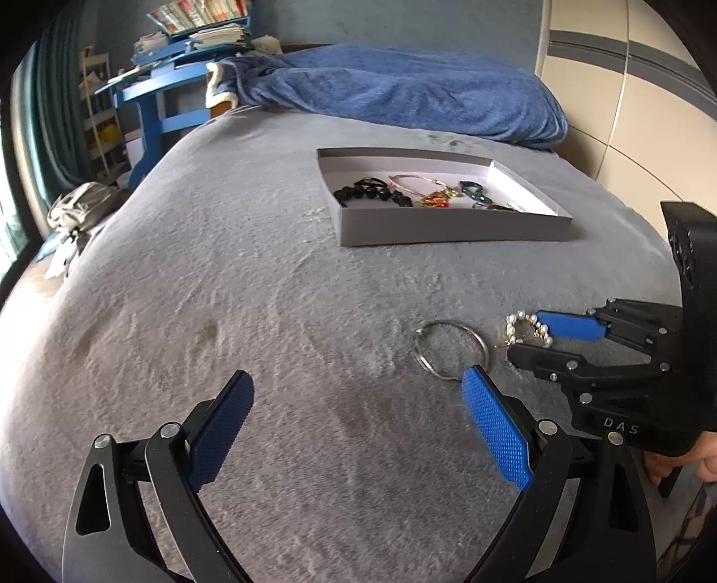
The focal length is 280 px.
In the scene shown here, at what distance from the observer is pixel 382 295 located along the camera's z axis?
0.19 meters

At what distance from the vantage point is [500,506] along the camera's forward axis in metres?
0.09

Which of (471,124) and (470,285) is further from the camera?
(471,124)

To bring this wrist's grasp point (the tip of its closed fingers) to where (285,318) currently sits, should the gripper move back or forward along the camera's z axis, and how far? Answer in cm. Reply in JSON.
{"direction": "forward", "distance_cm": 3.9}

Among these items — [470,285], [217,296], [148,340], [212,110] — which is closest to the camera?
[148,340]

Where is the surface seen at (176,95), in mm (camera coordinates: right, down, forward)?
(-1178, -1299, 1128)

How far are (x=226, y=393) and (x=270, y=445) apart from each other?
0.142 ft

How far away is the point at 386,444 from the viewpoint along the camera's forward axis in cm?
11.8

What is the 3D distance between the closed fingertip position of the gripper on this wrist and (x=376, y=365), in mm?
23

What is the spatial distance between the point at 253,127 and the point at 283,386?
66.8 centimetres

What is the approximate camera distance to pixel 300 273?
0.20 metres

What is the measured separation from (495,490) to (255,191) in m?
0.35

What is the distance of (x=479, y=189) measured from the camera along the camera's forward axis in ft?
1.11

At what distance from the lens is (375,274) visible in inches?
8.11

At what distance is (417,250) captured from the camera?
23.2cm

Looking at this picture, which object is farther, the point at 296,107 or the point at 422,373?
the point at 296,107

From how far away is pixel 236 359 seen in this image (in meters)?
0.14

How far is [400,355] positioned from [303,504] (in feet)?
0.32

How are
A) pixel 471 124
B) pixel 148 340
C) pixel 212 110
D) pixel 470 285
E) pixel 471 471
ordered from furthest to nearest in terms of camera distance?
pixel 471 124, pixel 212 110, pixel 470 285, pixel 148 340, pixel 471 471

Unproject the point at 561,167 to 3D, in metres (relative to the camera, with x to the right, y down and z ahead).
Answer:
(0.691, -0.439, 0.678)

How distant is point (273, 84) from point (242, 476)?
1024mm

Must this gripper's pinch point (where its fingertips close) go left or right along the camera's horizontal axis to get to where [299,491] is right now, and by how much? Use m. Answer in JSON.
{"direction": "left", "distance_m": 0.026}

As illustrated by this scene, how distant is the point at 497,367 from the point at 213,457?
0.16 meters

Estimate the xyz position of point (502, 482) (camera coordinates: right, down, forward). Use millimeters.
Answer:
(71, 92, 101)

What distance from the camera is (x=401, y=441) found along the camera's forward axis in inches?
4.68

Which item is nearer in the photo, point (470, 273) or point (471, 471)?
point (471, 471)

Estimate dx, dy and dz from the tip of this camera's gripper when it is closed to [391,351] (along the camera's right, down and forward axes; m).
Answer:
(0.019, -0.003, 0.028)
